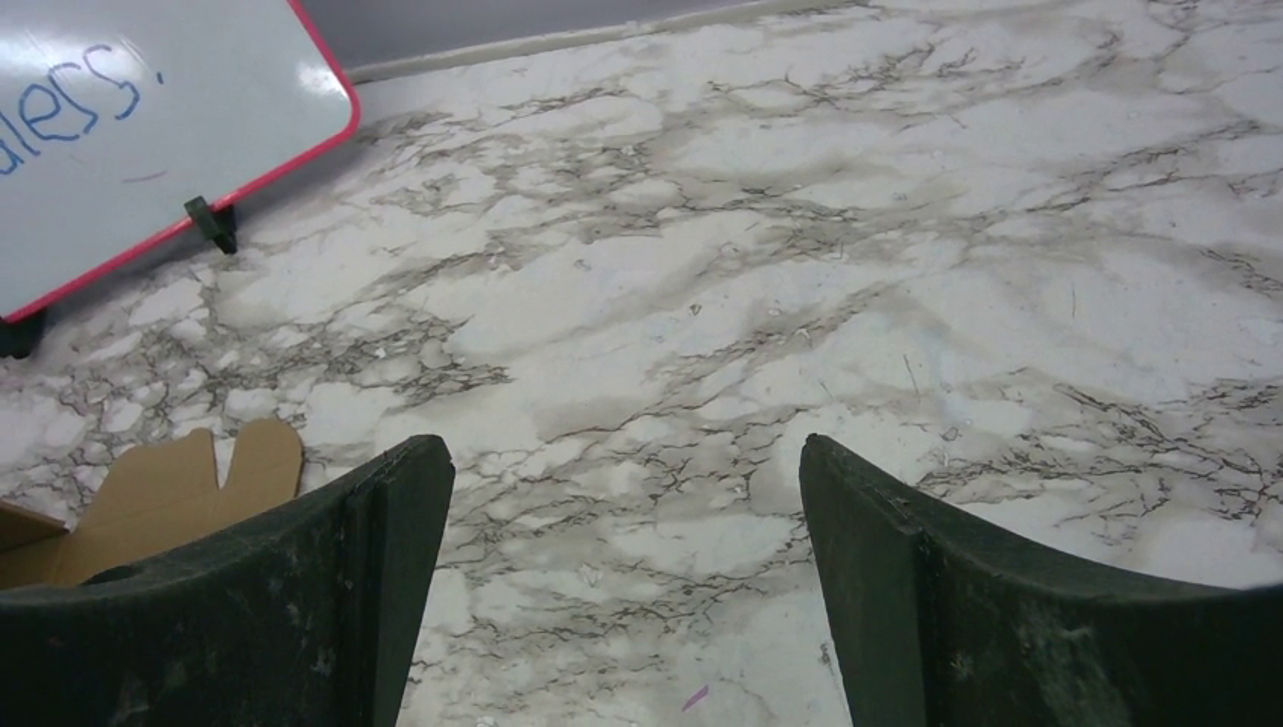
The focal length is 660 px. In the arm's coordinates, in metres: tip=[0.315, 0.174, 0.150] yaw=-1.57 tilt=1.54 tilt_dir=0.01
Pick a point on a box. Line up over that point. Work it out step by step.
Box: at (162, 503)
Spot straight below the gripper: (720, 627)
Offset right in the image ≈ -0.297 m
Offset up in the image ≈ 0.083 m
Image right, in the arm's axes = (cos(yaw), sin(yaw)) = (cos(-1.57), sin(-1.57)) = (0.001, -1.000)
Image up, in the arm's axes = (-sin(yaw), cos(yaw)) = (1.000, 0.001)
Move = offset right × image right + offset up × image up = -0.297 × (0.001, -1.000) + 0.083 × (1.000, 0.001) = (0.083, 0.297) m
Goal = tip + move = (0.315, 0.174) + (0.083, 0.297) = (0.398, 0.471) m
Length of the move = √(0.083² + 0.297²) = 0.308 m
Lined up to begin with (within 0.02 m)? 0.308 ≥ 0.02, so no
